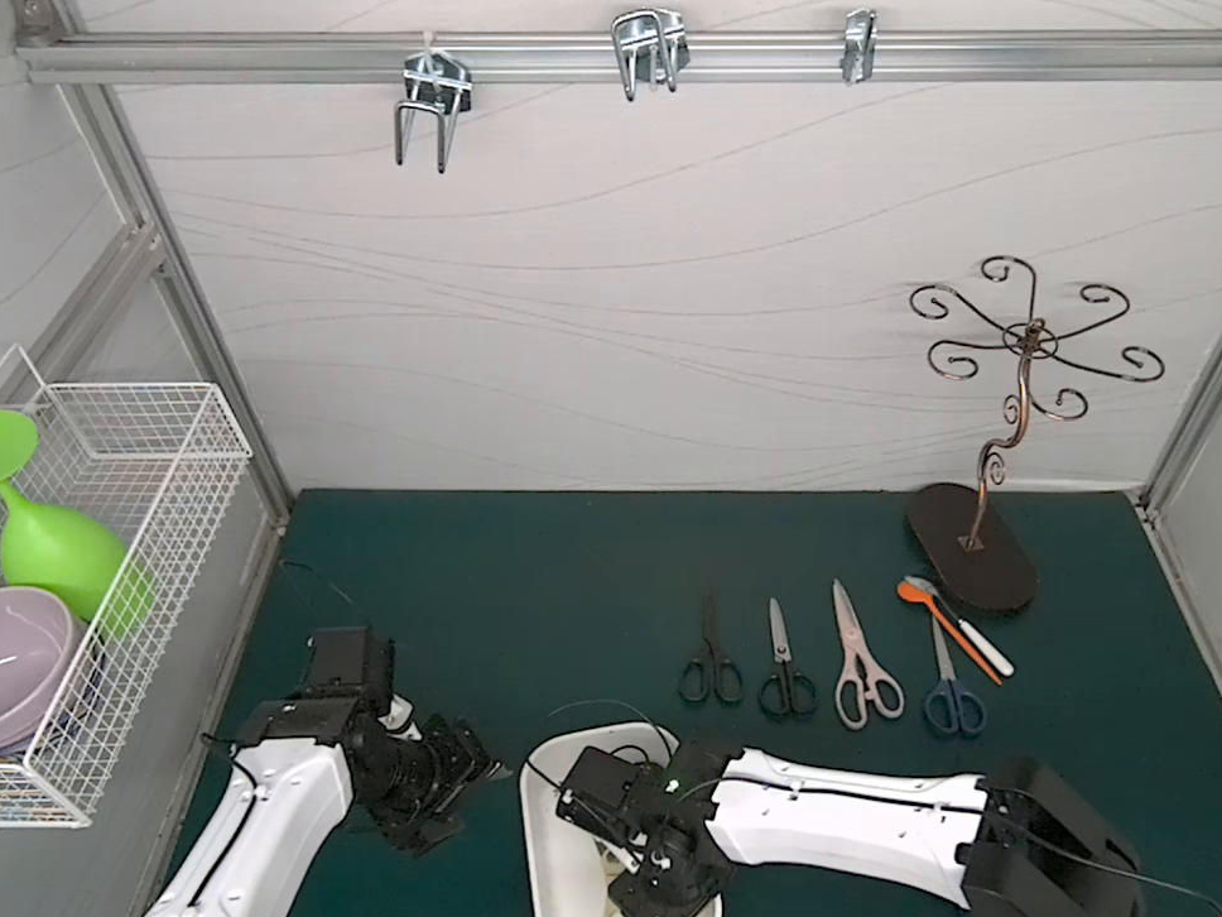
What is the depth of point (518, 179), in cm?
93.8
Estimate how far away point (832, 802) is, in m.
0.573
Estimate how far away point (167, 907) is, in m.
0.467
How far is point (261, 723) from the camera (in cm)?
61.2
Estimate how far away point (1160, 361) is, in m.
0.908
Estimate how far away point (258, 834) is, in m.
0.516
